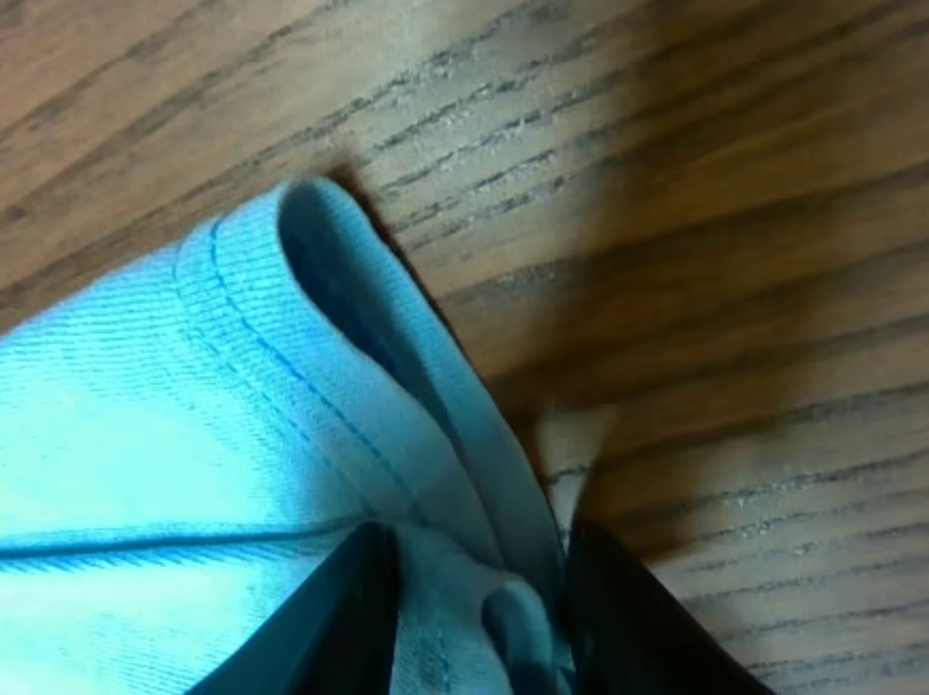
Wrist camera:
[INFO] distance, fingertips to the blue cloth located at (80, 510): 60 mm
